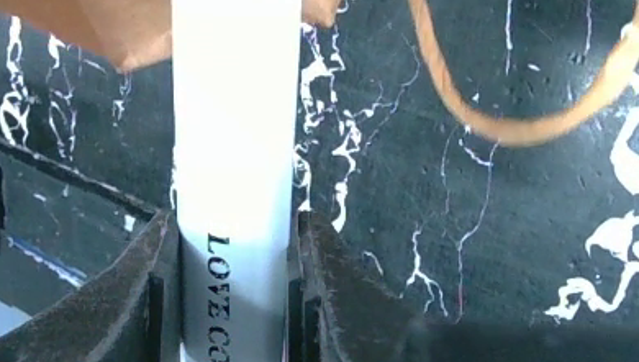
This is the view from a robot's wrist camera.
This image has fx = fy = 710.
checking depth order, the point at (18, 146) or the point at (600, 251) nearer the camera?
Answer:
the point at (600, 251)
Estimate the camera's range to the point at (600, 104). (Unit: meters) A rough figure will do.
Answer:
roughly 0.27 m
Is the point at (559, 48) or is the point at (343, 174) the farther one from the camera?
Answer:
the point at (343, 174)
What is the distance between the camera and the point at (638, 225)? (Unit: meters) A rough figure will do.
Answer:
roughly 0.27 m
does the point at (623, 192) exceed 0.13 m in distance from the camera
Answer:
yes
